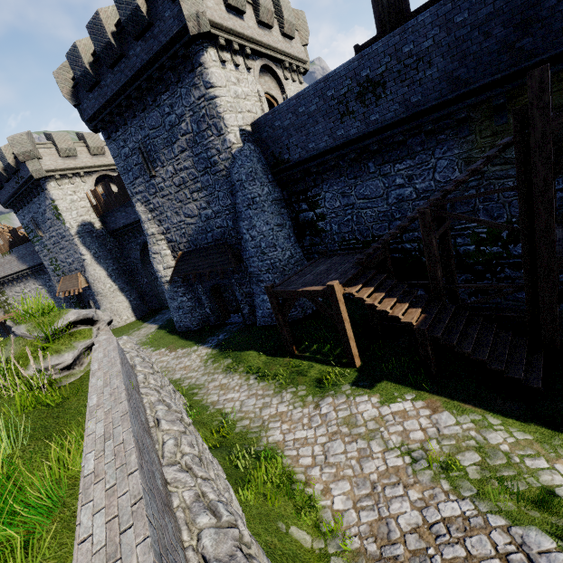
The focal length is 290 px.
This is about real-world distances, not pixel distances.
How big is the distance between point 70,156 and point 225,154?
63.8 ft

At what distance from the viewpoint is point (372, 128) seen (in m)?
11.1

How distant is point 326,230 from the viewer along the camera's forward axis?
49.1 feet

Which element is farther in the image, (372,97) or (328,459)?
(372,97)

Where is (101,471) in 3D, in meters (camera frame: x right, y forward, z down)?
(-1.73, 2.78, 1.82)

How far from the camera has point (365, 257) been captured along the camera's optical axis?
10341 mm

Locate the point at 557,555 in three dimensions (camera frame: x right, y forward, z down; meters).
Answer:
(3.83, 3.98, 3.81)

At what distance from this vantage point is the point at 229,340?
53.0ft

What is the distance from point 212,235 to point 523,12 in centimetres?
1461

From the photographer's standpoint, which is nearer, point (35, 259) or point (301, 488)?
point (301, 488)

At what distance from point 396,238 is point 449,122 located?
4597mm

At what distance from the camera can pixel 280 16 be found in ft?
54.9

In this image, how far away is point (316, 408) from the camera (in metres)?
8.94

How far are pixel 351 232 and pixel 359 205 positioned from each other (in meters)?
1.35

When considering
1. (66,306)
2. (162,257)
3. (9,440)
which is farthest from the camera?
(66,306)

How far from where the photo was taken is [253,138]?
1484 cm

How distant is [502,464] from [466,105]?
390 inches

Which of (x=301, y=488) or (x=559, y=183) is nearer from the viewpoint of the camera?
(x=301, y=488)

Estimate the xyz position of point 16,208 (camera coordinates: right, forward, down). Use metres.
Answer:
(-26.02, 28.65, -7.16)

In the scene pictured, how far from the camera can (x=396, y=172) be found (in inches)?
460

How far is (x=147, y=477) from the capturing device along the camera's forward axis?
2.87 meters

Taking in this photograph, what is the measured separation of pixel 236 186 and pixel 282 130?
132 inches

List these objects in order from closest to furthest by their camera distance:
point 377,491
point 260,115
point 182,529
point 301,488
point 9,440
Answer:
point 182,529
point 9,440
point 377,491
point 301,488
point 260,115
